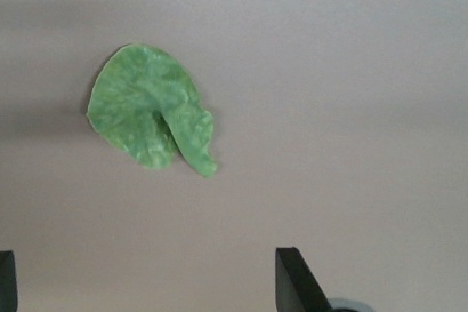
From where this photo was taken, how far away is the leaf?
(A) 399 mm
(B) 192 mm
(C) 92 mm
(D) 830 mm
(A) 399 mm
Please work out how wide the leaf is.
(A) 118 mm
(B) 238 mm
(A) 118 mm
